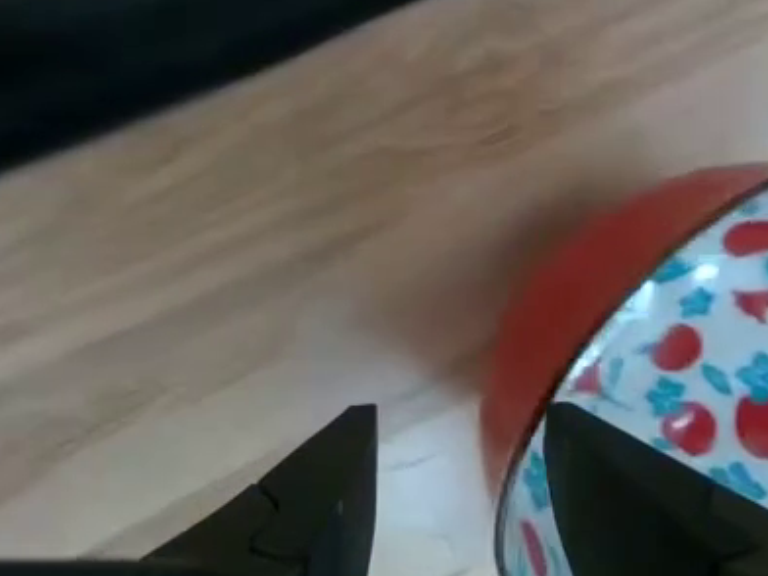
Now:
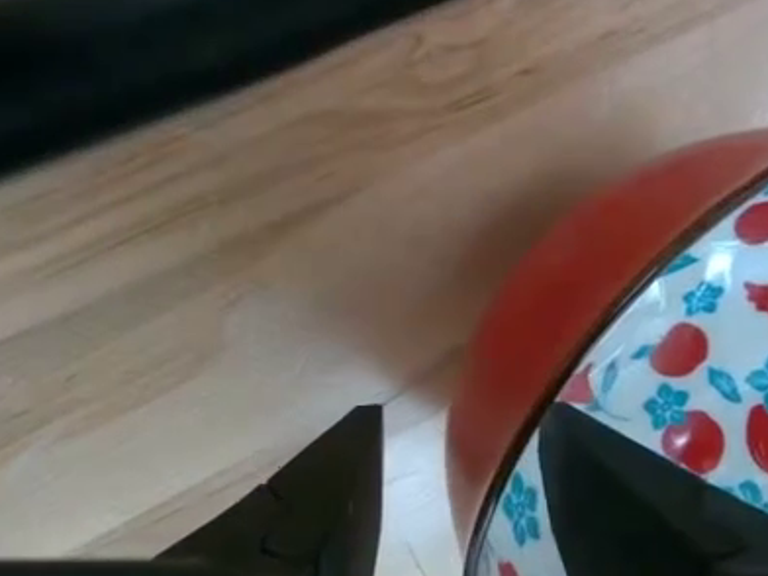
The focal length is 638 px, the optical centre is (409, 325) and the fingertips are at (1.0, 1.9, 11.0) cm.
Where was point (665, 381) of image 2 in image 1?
[663, 374]
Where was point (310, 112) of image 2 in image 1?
[366, 149]
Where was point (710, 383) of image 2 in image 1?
[703, 376]
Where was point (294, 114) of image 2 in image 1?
[356, 151]
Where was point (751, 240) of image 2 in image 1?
[736, 253]
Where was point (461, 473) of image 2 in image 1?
[490, 446]
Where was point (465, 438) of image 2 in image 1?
[494, 416]
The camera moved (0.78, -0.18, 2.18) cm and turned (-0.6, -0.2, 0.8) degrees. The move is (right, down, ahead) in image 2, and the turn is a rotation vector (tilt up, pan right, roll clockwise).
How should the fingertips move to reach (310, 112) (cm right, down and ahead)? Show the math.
In image 1: (366, 149)
Lens distortion: small
Corrected for the turn = (366, 149) rotated by (0.6, 0.2, -0.8) degrees = (366, 142)
Disparity in x = 366 - 310 = 56 px
Pixels from centre = 366 - 409 = -43 px
Depth = (focal length * move right - pixels from centre * move ahead) / disparity = (638 * 0.78 - (-43) * 2.18) / 56 = (497.64 - (-93.74)) / 56 = 591.38 / 56 = 10.6 cm
Right of the camera = (x - centre x) * depth / focal length = (310 - 409) * 10.6 / 638 = -1.6 cm
Down from the camera = (y - centre y) * depth / focal length = (112 - 325) * 10.6 / 638 = -3.5 cm
From the fingertips = (right, down, depth) - fingertips = (-1.6, -3.5, 10.6) - (1.0, 1.9, 11.0) = (-2.6, -5.4, -0.4) cm
Would the fingertips close on that exact spot? no
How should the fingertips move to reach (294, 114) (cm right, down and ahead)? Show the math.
In image 1: (356, 151)
Lens distortion: small
Corrected for the turn = (356, 151) rotated by (0.6, 0.2, -0.8) degrees = (356, 145)
Disparity in x = 356 - 294 = 62 px
Pixels from centre = 356 - 409 = -53 px
Depth = (focal length * move right - pixels from centre * move ahead) / disparity = (638 * 0.78 - (-53) * 2.18) / 62 = (497.64 - (-115.54)) / 62 = 613.18 / 62 = 9.9 cm
Right of the camera = (x - centre x) * depth / focal length = (294 - 409) * 9.9 / 638 = -1.8 cm
Down from the camera = (y - centre y) * depth / focal length = (114 - 325) * 9.9 / 638 = -3.3 cm
From the fingertips = (right, down, depth) - fingertips = (-1.8, -3.3, 9.9) - (1.0, 1.9, 11.0) = (-2.8, -5.2, -1.1) cm
Would the fingertips close on that exact spot? no
